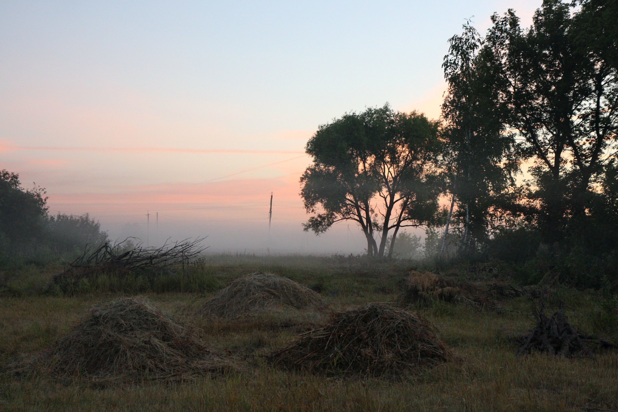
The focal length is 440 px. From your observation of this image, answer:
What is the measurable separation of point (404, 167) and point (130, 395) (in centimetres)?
2979

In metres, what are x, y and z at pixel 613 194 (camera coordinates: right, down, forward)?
(10.35, -0.38, 14.96)

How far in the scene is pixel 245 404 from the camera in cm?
432

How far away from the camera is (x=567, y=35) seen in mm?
17892

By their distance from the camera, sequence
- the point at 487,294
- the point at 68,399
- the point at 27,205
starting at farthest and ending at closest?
the point at 27,205, the point at 487,294, the point at 68,399

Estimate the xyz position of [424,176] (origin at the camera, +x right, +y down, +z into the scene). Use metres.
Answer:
(8.57, -2.19, 32.75)

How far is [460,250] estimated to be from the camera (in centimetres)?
2237

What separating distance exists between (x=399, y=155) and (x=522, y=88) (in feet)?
45.9

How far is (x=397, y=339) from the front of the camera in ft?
20.4

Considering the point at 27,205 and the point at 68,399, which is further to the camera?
the point at 27,205

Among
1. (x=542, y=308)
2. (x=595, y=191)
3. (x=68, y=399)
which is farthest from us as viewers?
(x=595, y=191)

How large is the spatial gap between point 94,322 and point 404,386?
14.8ft

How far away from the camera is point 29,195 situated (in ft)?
107

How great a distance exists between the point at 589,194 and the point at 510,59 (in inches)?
282

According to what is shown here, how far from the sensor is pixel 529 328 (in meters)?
8.63

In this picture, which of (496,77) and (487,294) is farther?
(496,77)

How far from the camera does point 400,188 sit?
1289 inches

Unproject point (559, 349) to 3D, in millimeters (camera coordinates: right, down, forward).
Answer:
(3758, 2147, 6629)

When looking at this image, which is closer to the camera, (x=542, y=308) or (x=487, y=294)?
(x=542, y=308)

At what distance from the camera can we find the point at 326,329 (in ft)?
21.4

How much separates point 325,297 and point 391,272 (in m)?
4.93

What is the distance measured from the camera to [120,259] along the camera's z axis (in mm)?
15028

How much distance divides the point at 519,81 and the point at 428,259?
10623 mm
